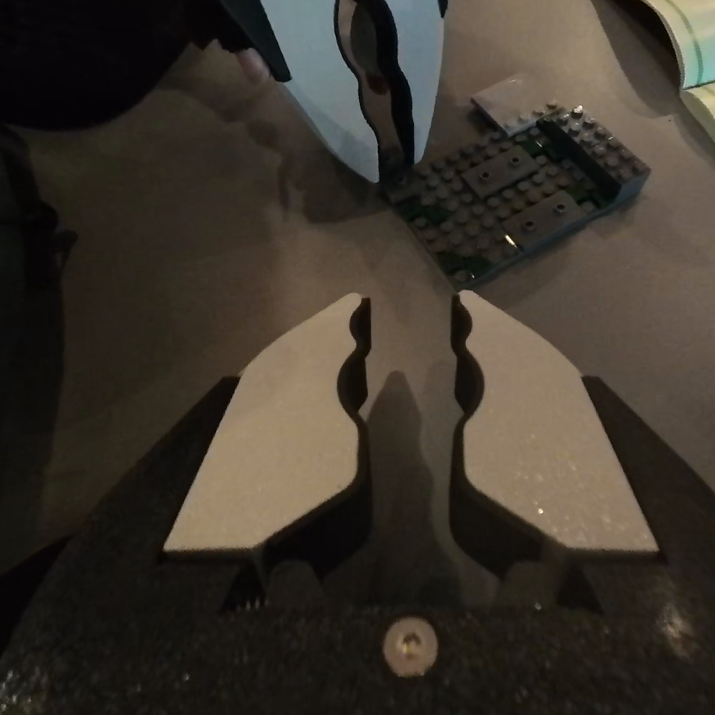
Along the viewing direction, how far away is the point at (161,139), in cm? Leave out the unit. 24.5
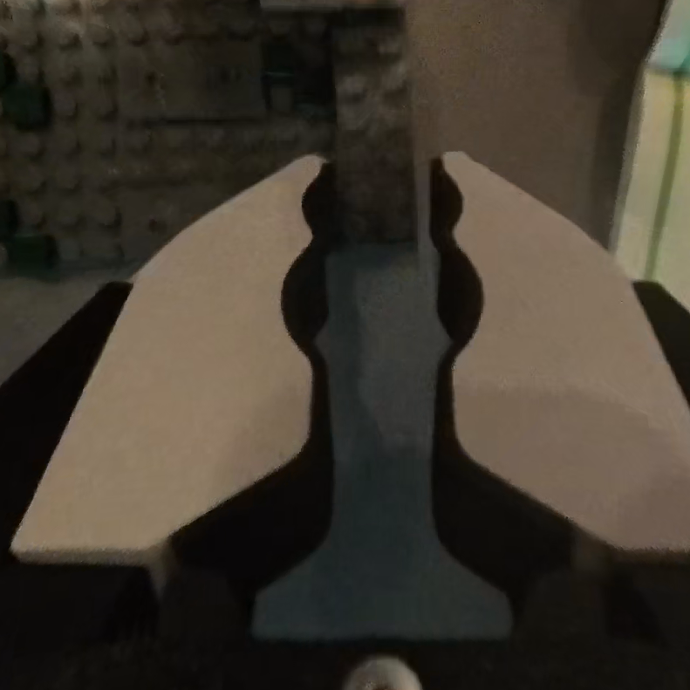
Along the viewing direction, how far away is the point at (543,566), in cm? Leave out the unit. 7.2
